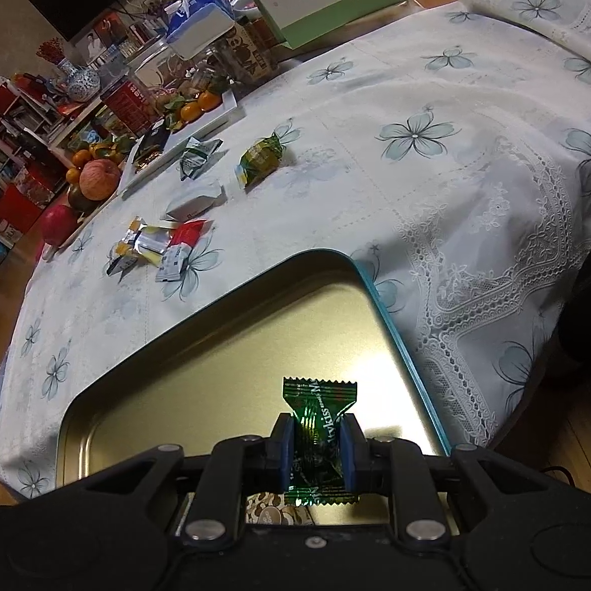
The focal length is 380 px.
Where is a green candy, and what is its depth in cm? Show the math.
Pixel: (317, 418)
Endpoints: (319, 380), (320, 505)
Apparent size = √((320 − 319)² + (505 − 380)²) = 125 px
Physical size ≈ 4.6 cm
Depth = focal length × physical size / apparent size = 380 × 4.6 / 125 = 14.0 cm
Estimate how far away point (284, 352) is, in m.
0.249
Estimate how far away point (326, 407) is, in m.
0.137
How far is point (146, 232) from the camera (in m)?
0.392
